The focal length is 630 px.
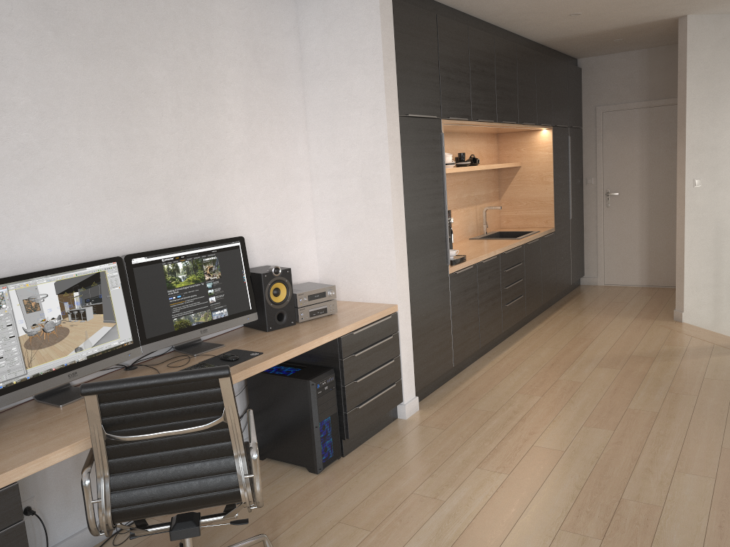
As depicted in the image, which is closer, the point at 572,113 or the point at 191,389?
the point at 191,389

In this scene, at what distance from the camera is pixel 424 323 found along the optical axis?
424 centimetres

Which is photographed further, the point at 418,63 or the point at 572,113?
the point at 572,113

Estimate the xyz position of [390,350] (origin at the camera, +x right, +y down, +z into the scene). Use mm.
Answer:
(155, 469, 3873)

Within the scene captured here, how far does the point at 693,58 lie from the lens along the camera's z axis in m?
5.46

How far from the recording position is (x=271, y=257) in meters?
3.82

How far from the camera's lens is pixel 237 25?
3.52 meters

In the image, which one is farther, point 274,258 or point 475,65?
point 475,65

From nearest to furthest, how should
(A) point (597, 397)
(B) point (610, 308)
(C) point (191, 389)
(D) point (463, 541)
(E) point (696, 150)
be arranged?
(C) point (191, 389), (D) point (463, 541), (A) point (597, 397), (E) point (696, 150), (B) point (610, 308)

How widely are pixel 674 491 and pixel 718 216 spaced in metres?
3.63

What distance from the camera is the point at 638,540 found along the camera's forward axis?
2613 mm

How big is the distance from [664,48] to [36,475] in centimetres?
714

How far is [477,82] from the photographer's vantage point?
4863 millimetres

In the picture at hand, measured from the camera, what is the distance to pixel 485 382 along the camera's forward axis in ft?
15.1

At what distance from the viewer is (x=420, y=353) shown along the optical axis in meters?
4.20

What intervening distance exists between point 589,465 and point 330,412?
138cm

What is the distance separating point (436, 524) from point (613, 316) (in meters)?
4.05

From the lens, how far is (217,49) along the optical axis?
3.41m

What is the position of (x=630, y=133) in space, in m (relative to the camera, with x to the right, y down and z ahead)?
(3.04, -1.61, 7.25)

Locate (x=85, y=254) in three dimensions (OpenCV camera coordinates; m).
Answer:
(-1.23, -0.08, 2.79)

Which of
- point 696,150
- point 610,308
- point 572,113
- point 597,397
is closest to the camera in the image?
point 597,397

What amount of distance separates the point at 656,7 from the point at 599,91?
7.78 feet

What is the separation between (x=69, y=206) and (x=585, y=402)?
3.24 m
